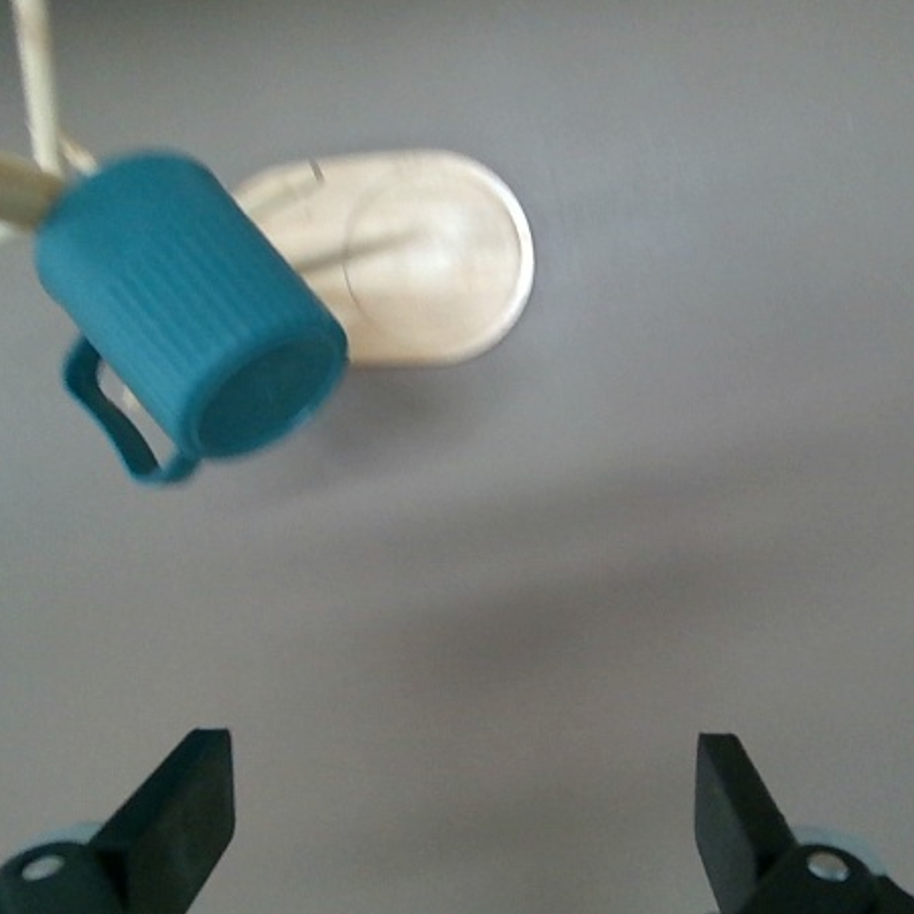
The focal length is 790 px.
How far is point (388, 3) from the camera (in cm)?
50.8
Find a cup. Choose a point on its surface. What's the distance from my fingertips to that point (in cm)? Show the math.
Where the fingertips would meet: pixel (467, 747), depth ≈ 16.4 cm
Cup: pixel (179, 298), depth ≈ 27.4 cm
Forward = object depth - fingertip depth = 27.4 - 16.4 = 11.0 cm
Right of the fingertips ≈ -10.8 cm
Down from the fingertips ≈ -11.5 cm
Distance = sqrt(forward^2 + right^2 + down^2) = sqrt(11.0^2 + (-10.8)^2 + (-11.5)^2) = 19.2 cm
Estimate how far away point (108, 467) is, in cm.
55.3
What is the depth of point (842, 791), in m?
0.564
